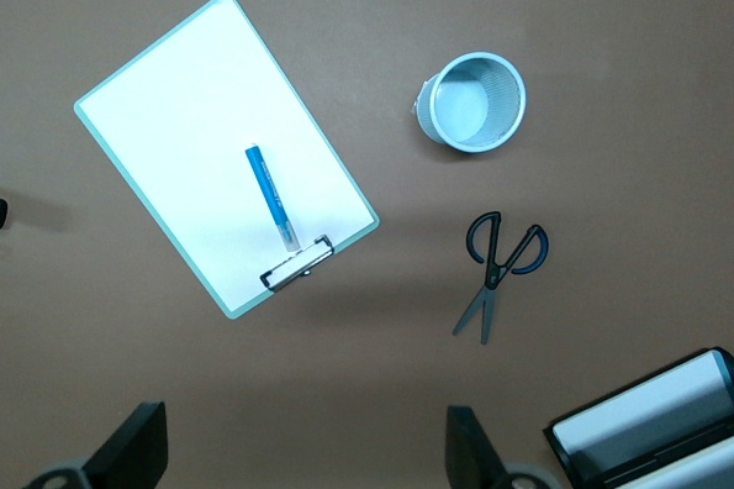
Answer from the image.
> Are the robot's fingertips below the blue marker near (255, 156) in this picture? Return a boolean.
True.
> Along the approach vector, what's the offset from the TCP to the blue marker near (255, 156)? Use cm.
39.0 centimetres along the approach axis.
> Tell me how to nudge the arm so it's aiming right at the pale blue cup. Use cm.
You'd go 15.6 centimetres to the right and 16.6 centimetres up.
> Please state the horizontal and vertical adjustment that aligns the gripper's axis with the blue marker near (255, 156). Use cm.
The sideways and vertical offset from the gripper's axis to the blue marker near (255, 156) is 8.3 centimetres to the left and 11.4 centimetres up.
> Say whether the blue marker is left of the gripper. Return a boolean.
True
